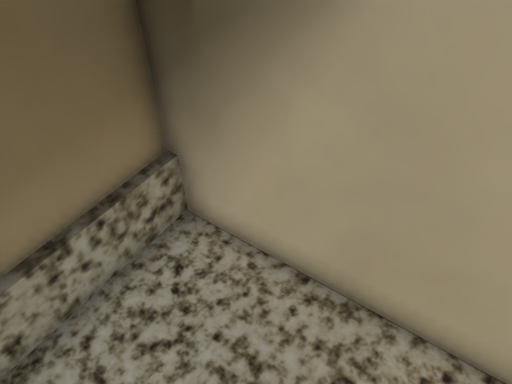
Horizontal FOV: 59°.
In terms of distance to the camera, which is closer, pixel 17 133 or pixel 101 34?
pixel 17 133

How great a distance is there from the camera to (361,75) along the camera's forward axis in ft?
1.129

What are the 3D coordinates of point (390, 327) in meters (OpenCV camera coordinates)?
(0.150, 0.151, 0.501)

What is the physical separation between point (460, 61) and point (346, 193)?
0.169m

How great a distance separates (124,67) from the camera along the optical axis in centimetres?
46.6

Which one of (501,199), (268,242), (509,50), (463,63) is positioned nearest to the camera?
(509,50)

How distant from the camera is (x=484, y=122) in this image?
1.014 ft

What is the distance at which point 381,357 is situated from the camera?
1.565 feet

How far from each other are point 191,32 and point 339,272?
30.3 cm

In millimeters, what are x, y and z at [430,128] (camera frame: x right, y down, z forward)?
(131, -48, 336)

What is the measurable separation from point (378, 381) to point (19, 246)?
38.6 centimetres

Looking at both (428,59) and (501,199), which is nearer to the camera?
(428,59)

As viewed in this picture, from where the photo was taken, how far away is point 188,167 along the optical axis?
1.876ft

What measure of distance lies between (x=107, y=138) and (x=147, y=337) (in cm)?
22.4

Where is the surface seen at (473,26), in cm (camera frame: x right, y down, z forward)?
(13.4, -10.2, 27.7)

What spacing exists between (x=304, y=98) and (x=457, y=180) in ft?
0.465

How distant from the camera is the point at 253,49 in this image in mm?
392

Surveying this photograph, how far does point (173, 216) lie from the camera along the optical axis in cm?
61.4

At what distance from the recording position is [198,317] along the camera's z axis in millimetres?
516

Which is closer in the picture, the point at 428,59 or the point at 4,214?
the point at 428,59

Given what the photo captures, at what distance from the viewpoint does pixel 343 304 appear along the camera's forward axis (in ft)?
1.717

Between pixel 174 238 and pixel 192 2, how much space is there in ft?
1.016

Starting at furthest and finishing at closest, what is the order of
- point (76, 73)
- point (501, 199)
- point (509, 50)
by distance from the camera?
point (76, 73)
point (501, 199)
point (509, 50)
